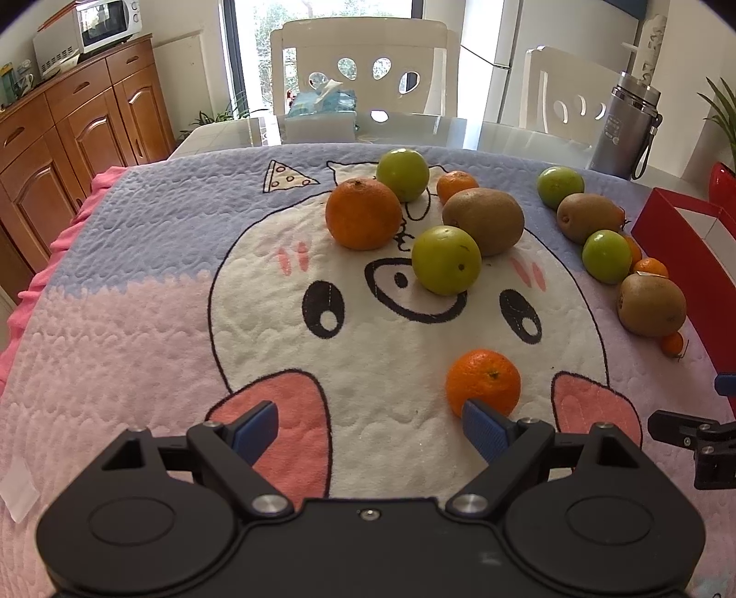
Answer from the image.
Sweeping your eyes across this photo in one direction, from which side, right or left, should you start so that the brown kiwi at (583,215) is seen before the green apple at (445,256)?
Right
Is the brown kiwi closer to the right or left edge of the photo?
Right
